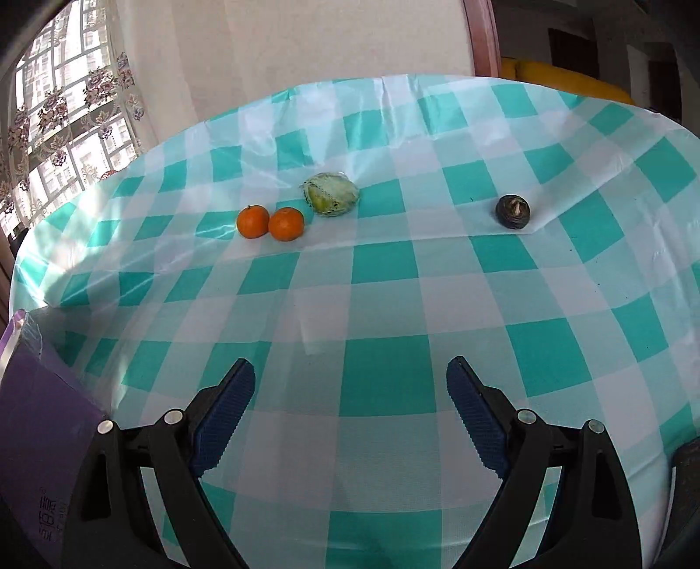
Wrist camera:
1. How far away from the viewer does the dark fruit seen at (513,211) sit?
23.3 cm
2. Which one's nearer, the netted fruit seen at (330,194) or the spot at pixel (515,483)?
The spot at pixel (515,483)
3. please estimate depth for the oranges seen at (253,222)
30.5 cm
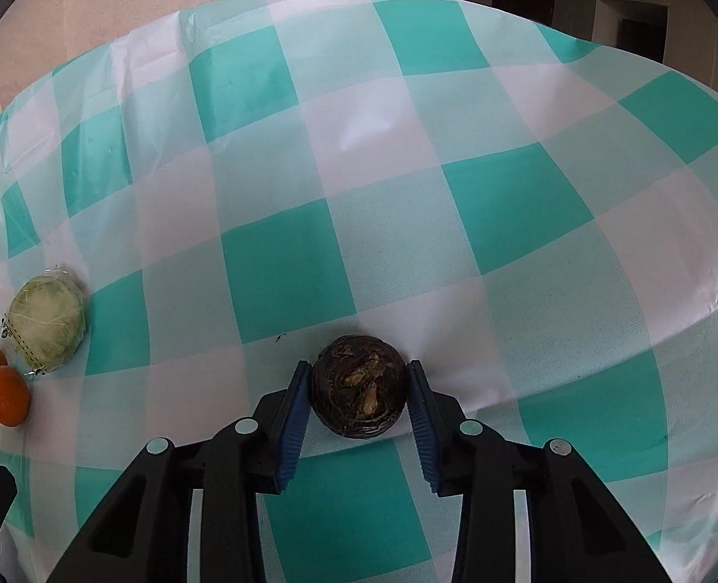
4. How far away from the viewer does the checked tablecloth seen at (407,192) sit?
13.4 cm
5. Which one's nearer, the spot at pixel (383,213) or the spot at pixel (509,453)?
The spot at pixel (509,453)
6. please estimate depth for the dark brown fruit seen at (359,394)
10.1 cm
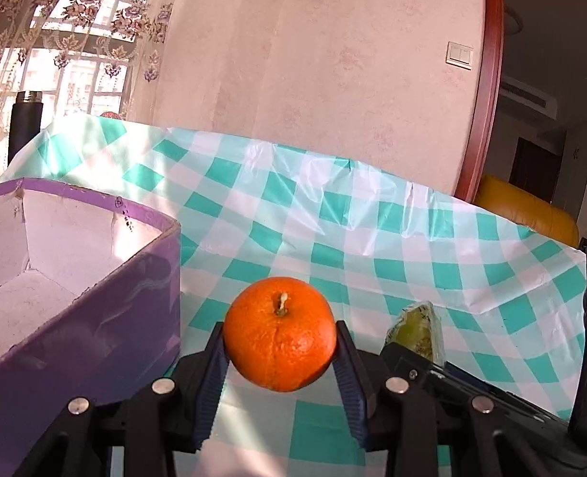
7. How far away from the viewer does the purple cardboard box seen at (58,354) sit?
8.3 cm
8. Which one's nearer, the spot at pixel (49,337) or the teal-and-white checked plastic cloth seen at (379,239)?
The spot at pixel (49,337)
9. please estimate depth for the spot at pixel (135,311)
14.4 cm
